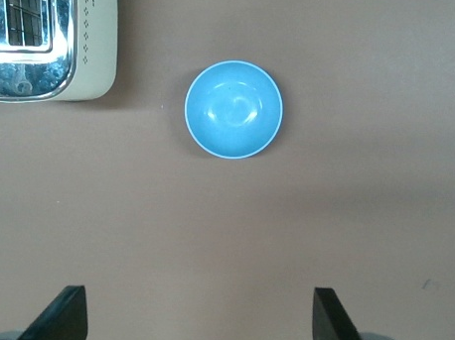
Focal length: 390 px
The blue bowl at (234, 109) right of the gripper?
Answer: Yes
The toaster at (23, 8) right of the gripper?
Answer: No
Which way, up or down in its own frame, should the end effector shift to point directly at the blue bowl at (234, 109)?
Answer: Up
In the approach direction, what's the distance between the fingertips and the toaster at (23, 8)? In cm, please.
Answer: Approximately 27.7 cm
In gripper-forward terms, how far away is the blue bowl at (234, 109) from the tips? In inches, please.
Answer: Approximately 16.4 in
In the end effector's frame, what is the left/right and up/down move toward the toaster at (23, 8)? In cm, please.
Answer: 21.1 cm to the left, then 21.3 cm up
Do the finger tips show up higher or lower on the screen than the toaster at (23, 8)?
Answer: Lower
